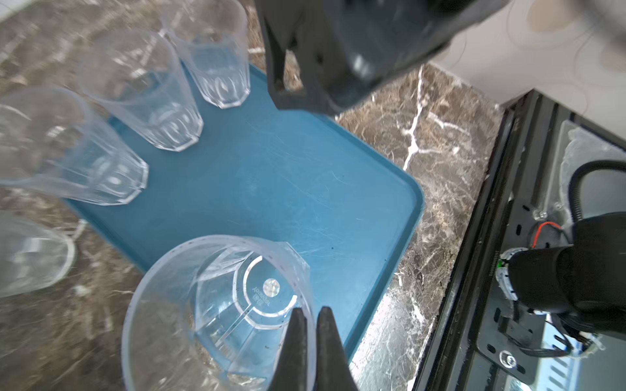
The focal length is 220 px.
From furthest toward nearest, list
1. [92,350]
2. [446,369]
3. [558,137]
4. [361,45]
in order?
1. [558,137]
2. [446,369]
3. [92,350]
4. [361,45]

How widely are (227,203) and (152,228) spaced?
0.083 metres

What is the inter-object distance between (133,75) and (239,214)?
0.180 meters

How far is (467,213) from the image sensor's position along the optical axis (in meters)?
0.301

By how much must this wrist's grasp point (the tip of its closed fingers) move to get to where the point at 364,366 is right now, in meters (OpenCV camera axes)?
(0.057, 0.121, 0.138)

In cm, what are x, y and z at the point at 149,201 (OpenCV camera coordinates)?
(-18.6, 0.8, 25.5)

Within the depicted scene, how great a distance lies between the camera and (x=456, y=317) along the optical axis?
0.856 feet

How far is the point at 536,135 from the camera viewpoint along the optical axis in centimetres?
35.4

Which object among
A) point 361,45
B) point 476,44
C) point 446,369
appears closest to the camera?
point 361,45

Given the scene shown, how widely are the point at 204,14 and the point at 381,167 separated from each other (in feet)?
0.911

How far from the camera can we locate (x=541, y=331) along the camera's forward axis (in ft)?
0.823

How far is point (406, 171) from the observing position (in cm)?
31.0

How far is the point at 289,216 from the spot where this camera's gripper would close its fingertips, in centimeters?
17.4

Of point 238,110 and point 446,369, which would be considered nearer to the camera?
point 446,369

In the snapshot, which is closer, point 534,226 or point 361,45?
point 361,45

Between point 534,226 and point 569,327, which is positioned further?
point 534,226

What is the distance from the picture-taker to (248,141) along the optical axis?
0.953ft

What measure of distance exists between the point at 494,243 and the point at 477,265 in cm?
3.9

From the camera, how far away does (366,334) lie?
9.52 inches

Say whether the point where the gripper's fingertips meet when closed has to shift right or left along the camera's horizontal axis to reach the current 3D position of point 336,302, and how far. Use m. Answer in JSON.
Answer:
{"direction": "right", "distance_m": 0.028}

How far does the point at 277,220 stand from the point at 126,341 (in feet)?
0.616

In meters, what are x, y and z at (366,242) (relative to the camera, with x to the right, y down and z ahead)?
(0.069, 0.056, 0.267)

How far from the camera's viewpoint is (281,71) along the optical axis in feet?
0.412

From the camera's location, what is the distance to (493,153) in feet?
1.122

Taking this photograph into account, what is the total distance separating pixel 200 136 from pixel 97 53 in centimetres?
11.1

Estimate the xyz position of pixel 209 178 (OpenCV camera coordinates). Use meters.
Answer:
(-0.124, -0.018, 0.270)

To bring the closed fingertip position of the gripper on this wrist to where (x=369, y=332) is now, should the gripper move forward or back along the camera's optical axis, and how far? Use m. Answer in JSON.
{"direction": "forward", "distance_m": 0.147}
